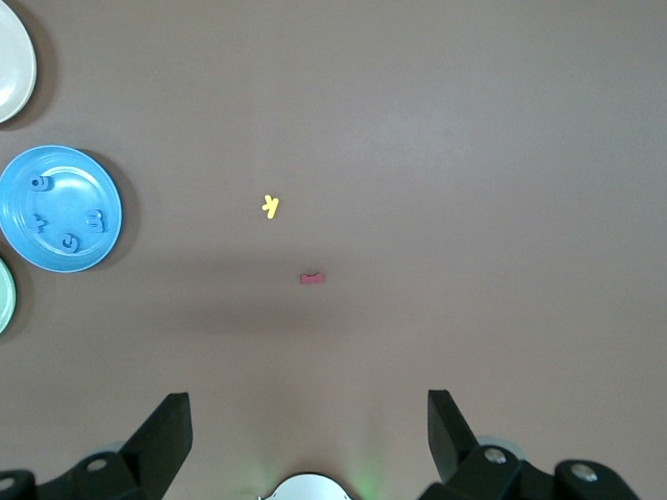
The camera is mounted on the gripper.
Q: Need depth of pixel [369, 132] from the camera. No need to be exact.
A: About 62 centimetres from the camera.
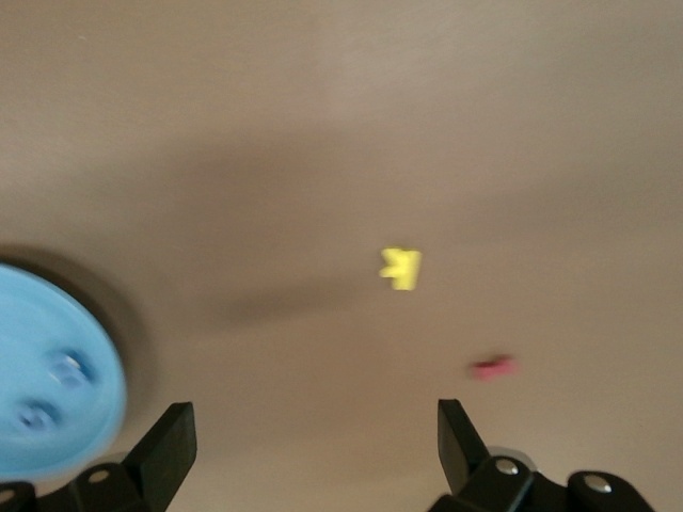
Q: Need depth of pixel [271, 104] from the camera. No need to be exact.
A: About 28 centimetres from the camera.
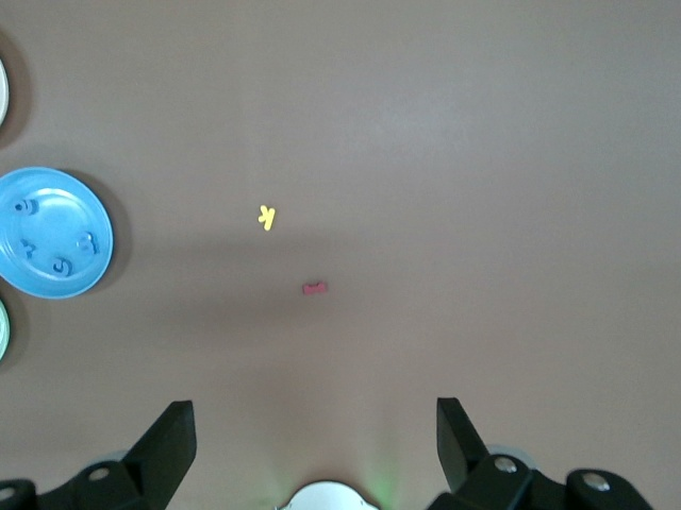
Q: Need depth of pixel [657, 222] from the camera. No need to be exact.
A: About 63 centimetres from the camera.
